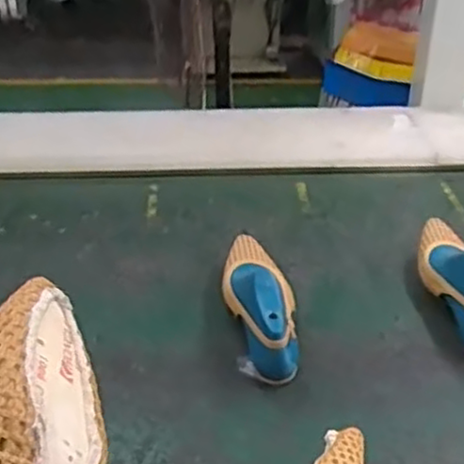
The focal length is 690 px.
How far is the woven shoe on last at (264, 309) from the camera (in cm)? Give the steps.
Edges: (244, 234), (279, 385)
True size ≈ 19.3 cm
Apparent size = √((279 - 244)² + (385 - 234)²) = 155 px
Depth = focal length · true size / apparent size = 690 · 19.3 / 155 = 85.9 cm
